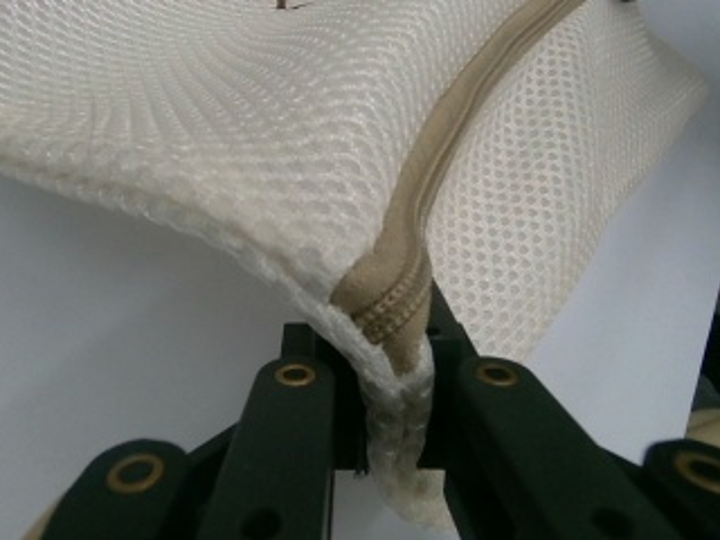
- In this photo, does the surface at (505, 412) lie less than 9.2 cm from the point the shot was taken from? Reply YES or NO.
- YES
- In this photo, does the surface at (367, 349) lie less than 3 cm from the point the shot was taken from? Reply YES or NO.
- NO
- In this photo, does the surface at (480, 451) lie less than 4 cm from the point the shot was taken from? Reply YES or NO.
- NO
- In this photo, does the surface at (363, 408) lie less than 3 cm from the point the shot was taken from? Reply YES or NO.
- NO
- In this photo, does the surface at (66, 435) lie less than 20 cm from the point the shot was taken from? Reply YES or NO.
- YES
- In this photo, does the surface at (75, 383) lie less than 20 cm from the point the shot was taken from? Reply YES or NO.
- YES
